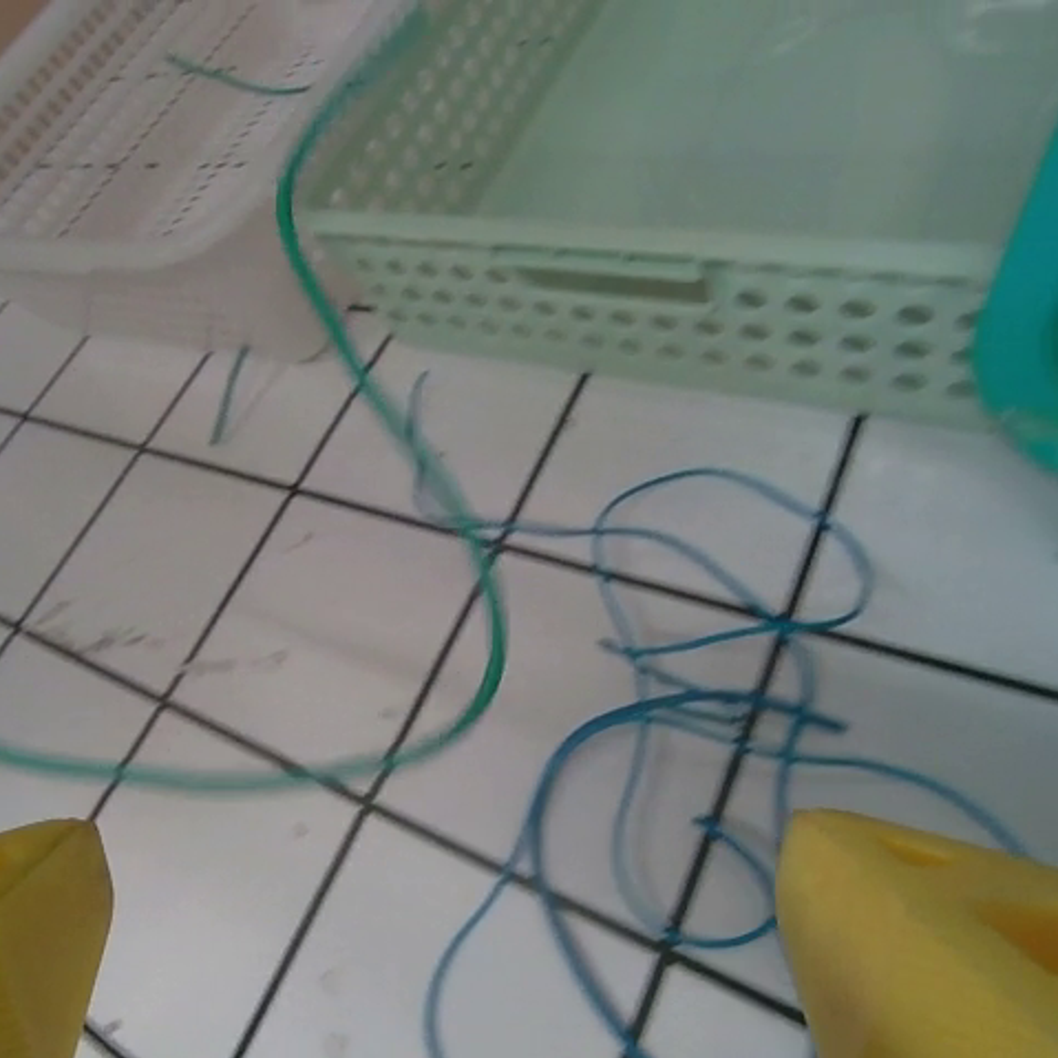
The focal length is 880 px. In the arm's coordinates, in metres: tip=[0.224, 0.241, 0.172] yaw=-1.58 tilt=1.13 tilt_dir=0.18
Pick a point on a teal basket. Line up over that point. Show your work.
Teal basket: at (1052, 336)
Spot straight below the gripper: (682, 1037)
Gap right in the image ≈ 0.103 m
Gap up in the image ≈ 0.099 m
Image right, in the arm's axes = (cos(yaw), sin(yaw)) = (cos(-1.58), sin(-1.58)) = (-0.009, -1.000)
Image up, in the arm's axes = (-sin(yaw), cos(yaw)) = (1.000, -0.009)
Move = gap right · image right + gap up · image up = 0.103 · (-0.009, -1.000) + 0.099 · (1.000, -0.009) = (0.098, -0.104) m
Target = tip + move = (0.224, 0.241) + (0.098, -0.104) = (0.322, 0.137) m
Distance to move = √(0.098² + (-0.104)²) = 0.143 m
Lined up before the move (within 0.02 m)? 0.143 ≥ 0.02, so no
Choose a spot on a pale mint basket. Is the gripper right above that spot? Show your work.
Pale mint basket: at (743, 197)
Spot straight below the gripper: (682, 1037)
Gap right in the image ≈ 0.079 m
Gap up in the image ≈ 0.294 m
Image right, in the arm's axes = (cos(yaw), sin(yaw)) = (cos(-1.58), sin(-1.58)) = (-0.009, -1.000)
Image up, in the arm's axes = (-sin(yaw), cos(yaw)) = (1.000, -0.009)
Move = gap right · image right + gap up · image up = 0.079 · (-0.009, -1.000) + 0.294 · (1.000, -0.009) = (0.293, -0.082) m
Target = tip + move = (0.224, 0.241) + (0.293, -0.082) = (0.517, 0.159) m
Distance to move = √(0.293² + (-0.082)²) = 0.304 m
Lined up (within 0.02 m)? 0.304 ≥ 0.02, so no
